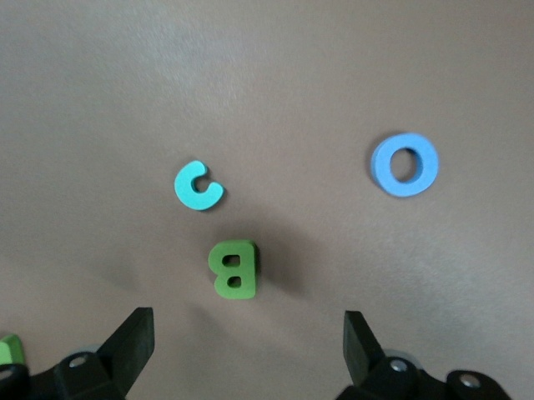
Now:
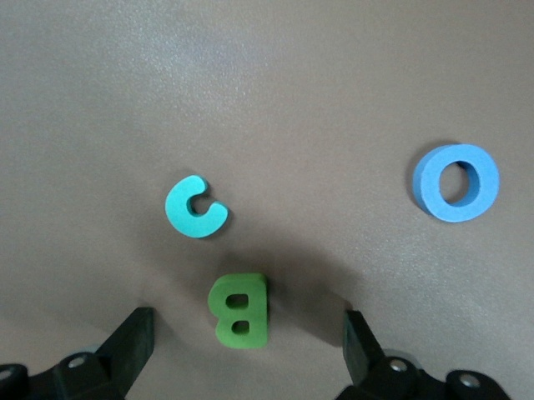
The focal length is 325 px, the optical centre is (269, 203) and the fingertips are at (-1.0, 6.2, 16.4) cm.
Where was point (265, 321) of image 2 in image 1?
[254, 277]
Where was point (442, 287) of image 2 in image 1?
[398, 250]
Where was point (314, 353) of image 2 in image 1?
[294, 305]
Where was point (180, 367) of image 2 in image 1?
[185, 316]
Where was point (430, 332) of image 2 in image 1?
[389, 288]
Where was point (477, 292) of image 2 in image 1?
[427, 255]
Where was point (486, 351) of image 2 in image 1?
[436, 304]
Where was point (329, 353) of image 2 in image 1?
[306, 305]
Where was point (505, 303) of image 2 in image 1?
[450, 264]
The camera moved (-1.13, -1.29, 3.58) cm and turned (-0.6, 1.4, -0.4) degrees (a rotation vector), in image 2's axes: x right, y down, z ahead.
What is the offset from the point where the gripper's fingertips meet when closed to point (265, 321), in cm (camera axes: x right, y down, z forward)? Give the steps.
Same point in image 1: (254, 277)
Lens distortion: small
Without the rotation = (254, 277) rotated by (0.6, -1.4, 0.4) degrees = (246, 273)
Disparity in y = 273 − 321 = -48 px
Pixels from centre = 273 − 203 = 70 px
Depth = (focal length × move down − pixels from centre × move ahead) / disparity = (325 × (-1.29) − 70 × 3.58) / (-48) = (-419.25 − 250.6) / (-48) = -669.85 / (-48) = 14.0 cm
Right of the camera = (x − centre x) × depth / focal length = (265 − 269) × 14.0 / 325 = -0.2 cm
Down from the camera = (y − centre y) × depth / focal length = (321 − 203) × 14.0 / 325 = 5.1 cm
Offset = (right, down, depth) − fingertips = (-0.2, 5.1, 14.0) − (-1.0, 6.2, 16.4) = (0.8, -1.1, -2.4) cm
Is that point where the fingertips would close? maybe
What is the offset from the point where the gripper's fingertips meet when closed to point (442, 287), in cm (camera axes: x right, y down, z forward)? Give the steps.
Same point in image 1: (398, 250)
Lens distortion: small
Without the rotation = (398, 250) rotated by (0.6, -1.4, 0.4) degrees = (388, 247)
Disparity in x = 388 − 442 = -54 px
Pixels from centre = 388 − 269 = 119 px
Depth = (focal length × move right − pixels from centre × move ahead) / disparity = (325 × (-1.13) − 119 × 3.58) / (-54) = (-367.25 − 426.02) / (-54) = -793.27 / (-54) = 14.7 cm
Right of the camera = (x − centre x) × depth / focal length = (442 − 269) × 14.7 / 325 = 7.8 cm
Down from the camera = (y − centre y) × depth / focal length = (287 − 203) × 14.7 / 325 = 3.8 cm
Offset = (right, down, depth) − fingertips = (7.8, 3.8, 14.7) − (-1.0, 6.2, 16.4) = (8.8, -2.4, -1.7) cm
Is that point where the fingertips would close? no
